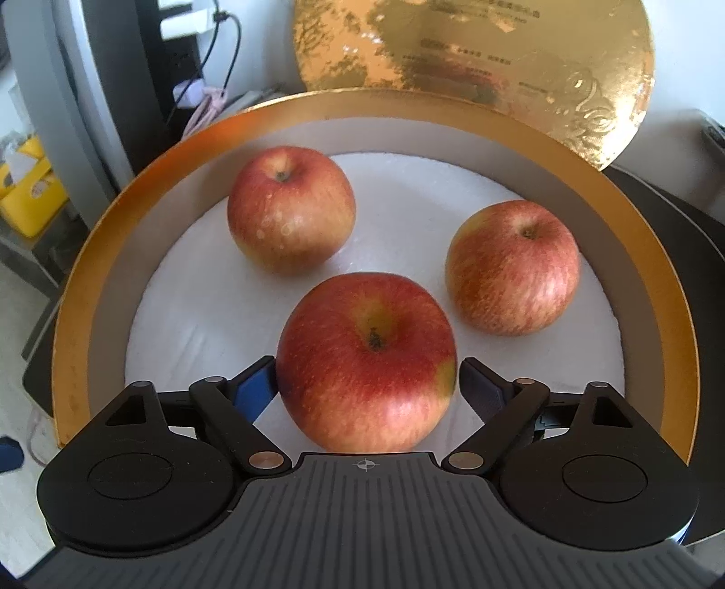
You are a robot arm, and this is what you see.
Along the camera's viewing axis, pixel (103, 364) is 15.2 cm out.
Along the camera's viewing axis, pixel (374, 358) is 12.0 cm out.
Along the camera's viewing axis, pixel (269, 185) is 17.6 cm out.
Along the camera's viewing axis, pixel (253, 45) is 37.6 cm out.
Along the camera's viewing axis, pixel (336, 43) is 27.0 cm out.
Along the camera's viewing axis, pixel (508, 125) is 24.6 cm out.
